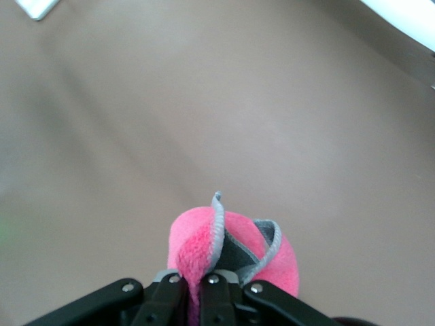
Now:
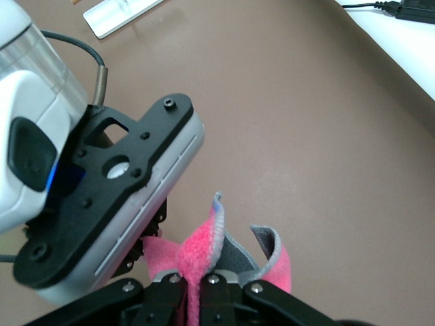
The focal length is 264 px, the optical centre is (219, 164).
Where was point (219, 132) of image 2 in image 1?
[162, 89]
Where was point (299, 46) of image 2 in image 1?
out of view
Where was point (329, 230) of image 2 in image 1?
[274, 162]
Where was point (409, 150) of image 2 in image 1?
[347, 68]
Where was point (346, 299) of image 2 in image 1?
[296, 222]
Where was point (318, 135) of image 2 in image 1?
[256, 72]
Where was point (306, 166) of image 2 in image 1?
[247, 104]
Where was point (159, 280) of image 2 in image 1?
on the gripper
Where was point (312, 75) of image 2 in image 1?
[245, 11]
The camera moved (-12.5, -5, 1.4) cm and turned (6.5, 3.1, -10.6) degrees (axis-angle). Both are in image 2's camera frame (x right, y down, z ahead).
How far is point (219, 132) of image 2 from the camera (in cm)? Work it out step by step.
In image 1: (162, 89)
Lens distortion: small
With the camera's turn undone = (162, 89) rotated by (-6.5, -3.1, 10.6) degrees = (161, 109)
Shift in x = 161 - 219 = -58 px
Pixels from centre = 161 - 219 = -58 px
Depth = (focal length * move right - pixels from centre * move ahead) / shift = (264 * (-12.5) - (-58) * 1.4) / (-58) = (-3300 - (-81.2)) / (-58) = -3218.8 / (-58) = 55.5 cm
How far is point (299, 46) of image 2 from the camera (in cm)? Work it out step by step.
In image 1: out of view, so can't triangulate
Estimated depth ≈ 58.8 cm
